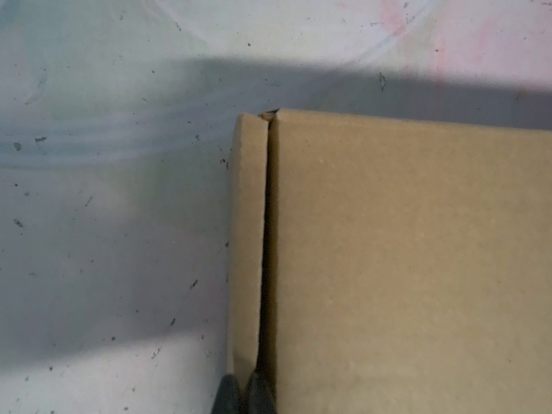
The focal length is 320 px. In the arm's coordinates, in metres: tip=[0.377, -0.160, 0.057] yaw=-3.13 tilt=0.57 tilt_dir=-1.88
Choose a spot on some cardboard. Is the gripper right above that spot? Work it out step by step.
Cardboard: at (469, 276)
Where the gripper would land: (214, 334)
Error right in the picture ≈ 0.082 m
Error up in the picture ≈ 0.028 m
Picture right, in the arm's axes = (cos(yaw), sin(yaw)) = (cos(-3.13), sin(-3.13)) = (-1.000, -0.012)
Picture up, in the arm's axes = (-sin(yaw), cos(yaw)) = (0.012, -1.000)
Move = error right × picture right + error up × picture up = 0.082 × (-1.000, -0.012) + 0.028 × (0.012, -1.000) = (-0.082, -0.029) m
New position = tip + move = (0.377, -0.160) + (-0.082, -0.029) = (0.295, -0.189) m
Length of the move = √((-0.082)² + (-0.029)²) = 0.087 m
Lined up (within 0.02 m)? 0.087 ≥ 0.02, so no
